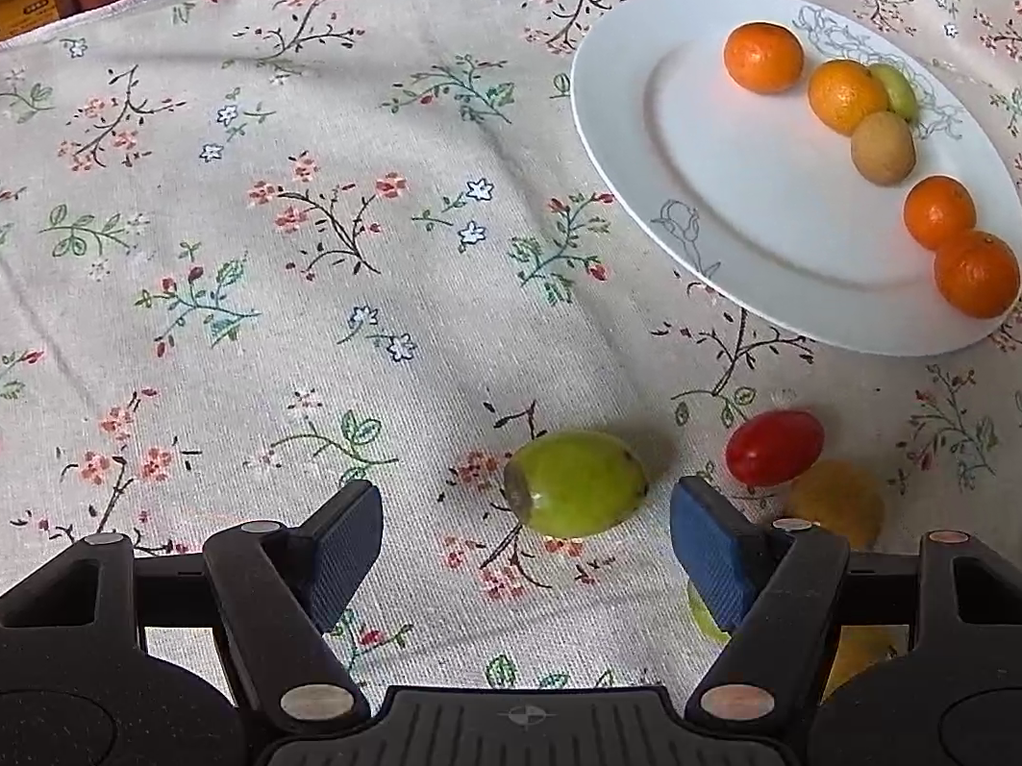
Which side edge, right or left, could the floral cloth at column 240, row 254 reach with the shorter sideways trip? left
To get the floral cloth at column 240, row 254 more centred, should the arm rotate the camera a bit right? no
